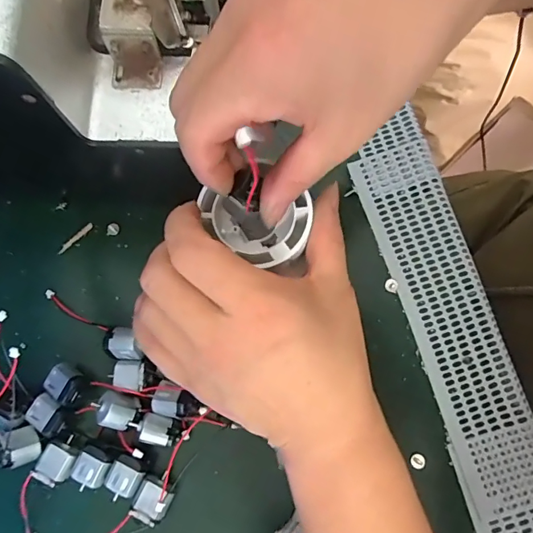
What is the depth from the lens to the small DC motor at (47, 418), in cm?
26.0
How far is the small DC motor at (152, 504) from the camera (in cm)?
24.7
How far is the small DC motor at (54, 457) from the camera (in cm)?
25.7
